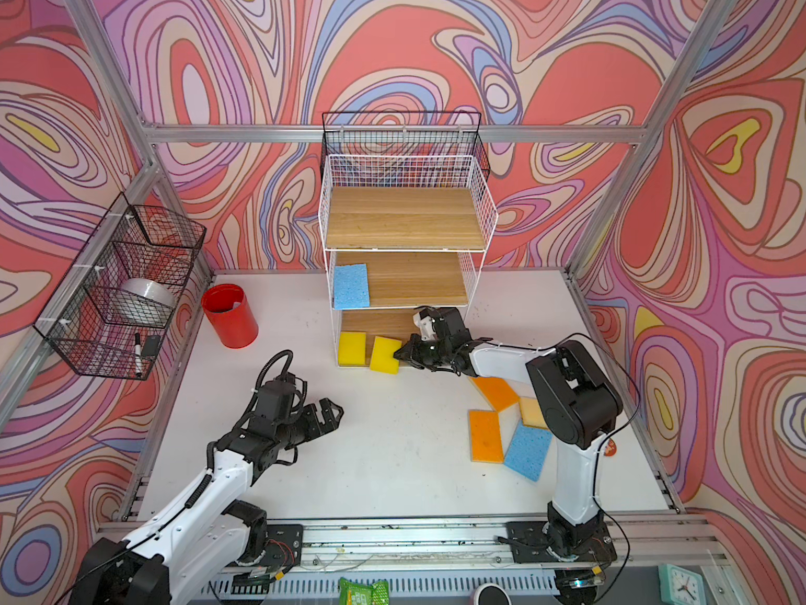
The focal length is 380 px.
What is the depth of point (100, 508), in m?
0.768
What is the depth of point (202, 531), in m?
0.492
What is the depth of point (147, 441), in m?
0.928
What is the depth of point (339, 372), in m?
1.002
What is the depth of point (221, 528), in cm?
60.2
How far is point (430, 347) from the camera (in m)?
0.872
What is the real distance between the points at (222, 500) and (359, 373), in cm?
51.0
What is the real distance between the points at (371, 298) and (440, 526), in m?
0.489
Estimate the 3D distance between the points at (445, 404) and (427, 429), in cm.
8.0
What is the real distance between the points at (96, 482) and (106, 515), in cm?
8.2
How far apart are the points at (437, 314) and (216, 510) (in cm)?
53.2
